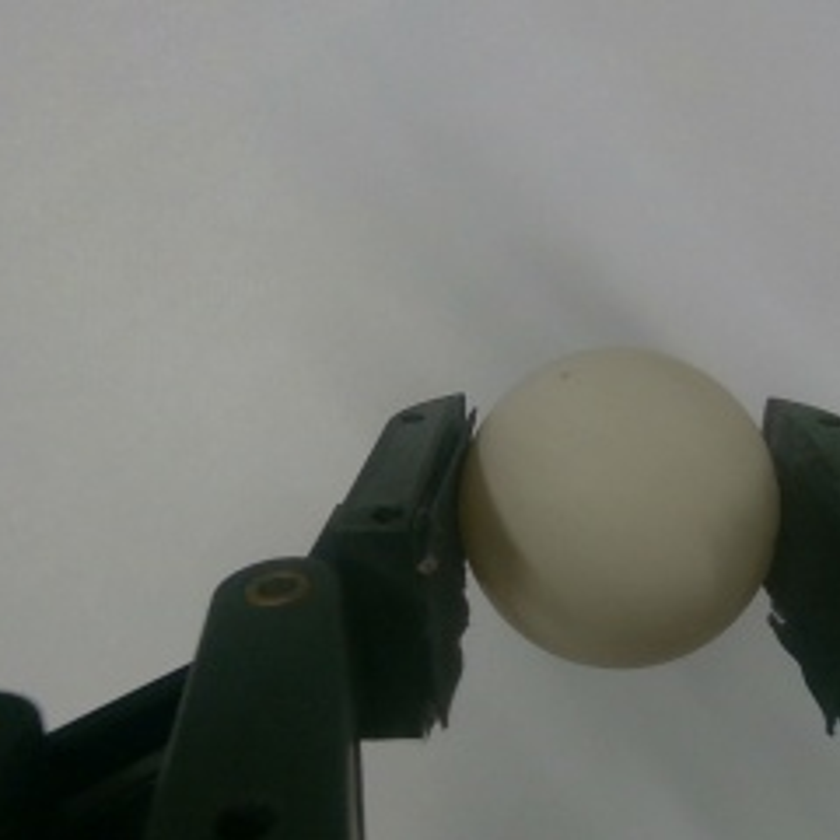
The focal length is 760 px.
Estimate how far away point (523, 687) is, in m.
0.21
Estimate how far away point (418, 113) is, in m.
0.25
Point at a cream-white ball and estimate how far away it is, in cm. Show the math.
Pixel: (621, 509)
Edge pixels: (621, 348), (621, 666)
Span in pixels = 666 - 348 = 318 px
True span ≈ 3.8 cm
Depth = focal length * true span / span in pixels = 760 * 3.8 / 318 = 9.1 cm
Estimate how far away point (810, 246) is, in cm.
25.7
